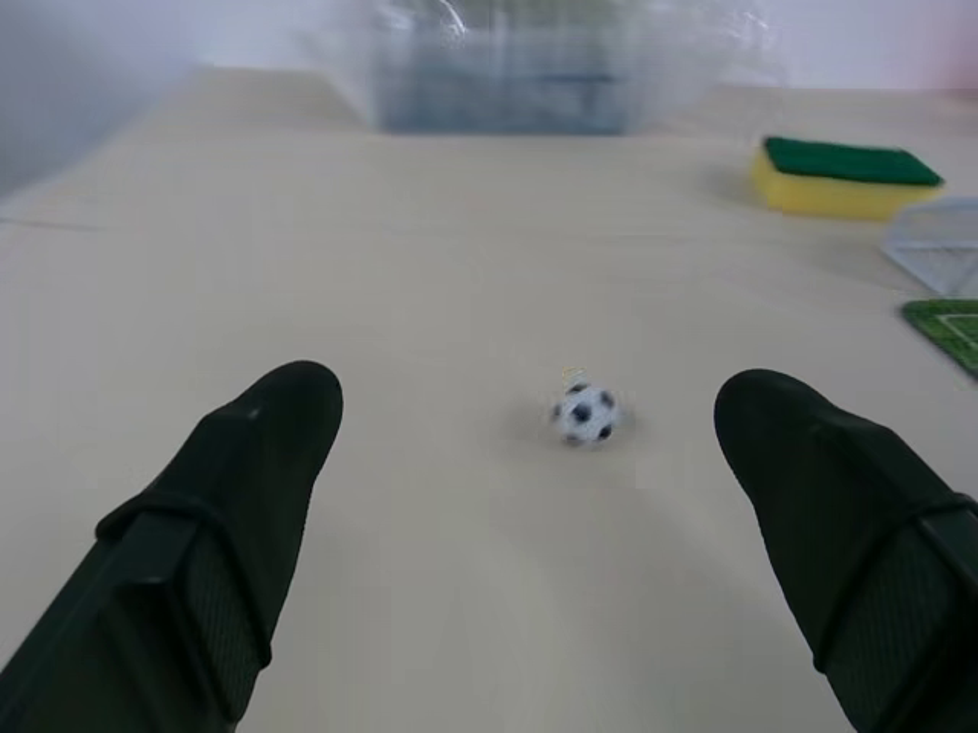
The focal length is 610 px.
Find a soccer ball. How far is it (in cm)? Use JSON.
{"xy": [586, 419], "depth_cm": 22.1}
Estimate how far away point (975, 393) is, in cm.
25.0
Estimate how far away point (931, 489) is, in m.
0.065
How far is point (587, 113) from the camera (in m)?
0.510
